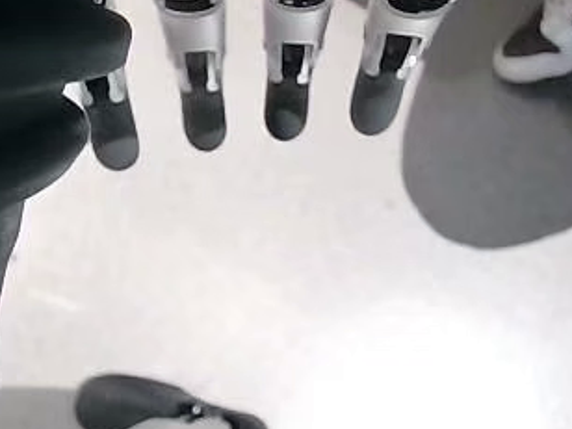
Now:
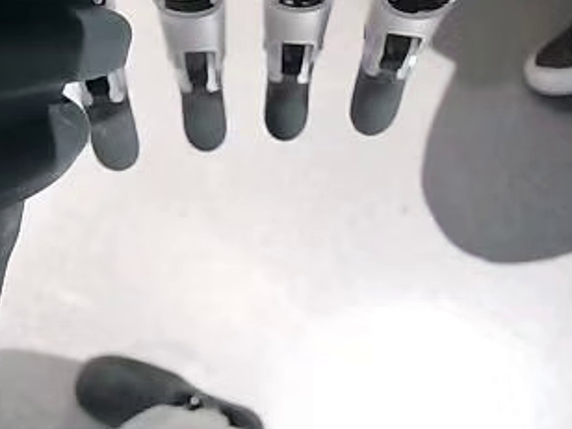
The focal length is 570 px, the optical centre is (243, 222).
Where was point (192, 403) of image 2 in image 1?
[193, 413]
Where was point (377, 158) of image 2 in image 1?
[361, 156]
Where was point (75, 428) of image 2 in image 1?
out of view
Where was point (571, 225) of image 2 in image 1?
[554, 207]
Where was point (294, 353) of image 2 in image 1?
[293, 355]
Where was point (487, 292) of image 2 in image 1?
[479, 279]
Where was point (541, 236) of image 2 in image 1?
[526, 220]
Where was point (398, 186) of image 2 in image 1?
[381, 182]
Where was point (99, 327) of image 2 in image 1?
[96, 346]
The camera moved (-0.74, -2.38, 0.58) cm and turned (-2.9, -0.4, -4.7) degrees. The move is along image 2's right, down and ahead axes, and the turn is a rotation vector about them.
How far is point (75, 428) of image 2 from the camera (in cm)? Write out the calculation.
Same point in image 1: out of view, so can't triangulate
Estimated depth ~ 57.9 cm
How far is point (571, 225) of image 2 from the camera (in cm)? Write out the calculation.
Same point in image 1: (554, 207)
Lens distortion: small
With the camera's turn undone = (554, 207) rotated by (2.9, 0.4, 4.7) degrees = (561, 204)
Shift in y = 204 - 225 = -21 px
Pixels from centre = 204 - 222 = -18 px
Depth = (focal length * move down - pixels from centre * move ahead) / shift = (570 * (-2.38) - (-18) * 0.58) / (-21) = (-1356.6 - (-10.44)) / (-21) = -1346.16 / (-21) = 64.1 cm
